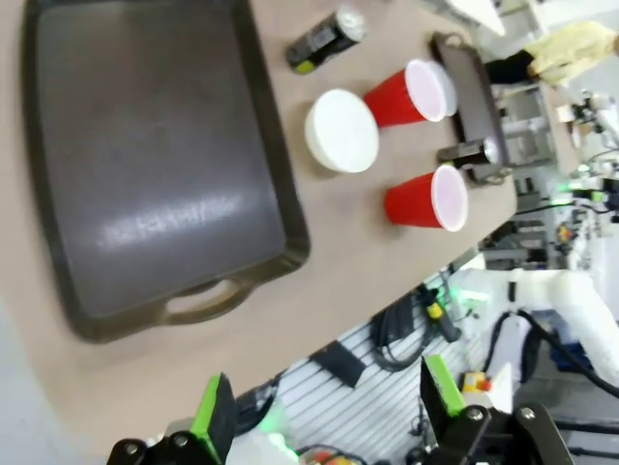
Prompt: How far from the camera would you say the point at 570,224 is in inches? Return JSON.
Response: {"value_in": 80.9}

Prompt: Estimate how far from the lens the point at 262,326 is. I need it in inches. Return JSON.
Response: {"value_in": 17.4}

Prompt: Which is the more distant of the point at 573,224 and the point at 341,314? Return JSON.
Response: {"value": "point at 573,224"}

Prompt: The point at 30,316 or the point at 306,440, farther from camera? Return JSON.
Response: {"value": "point at 306,440"}

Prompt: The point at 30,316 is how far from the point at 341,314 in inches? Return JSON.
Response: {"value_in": 16.2}

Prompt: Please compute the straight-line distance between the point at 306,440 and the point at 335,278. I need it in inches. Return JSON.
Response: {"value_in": 17.2}

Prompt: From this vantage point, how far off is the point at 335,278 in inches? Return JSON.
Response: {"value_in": 20.1}

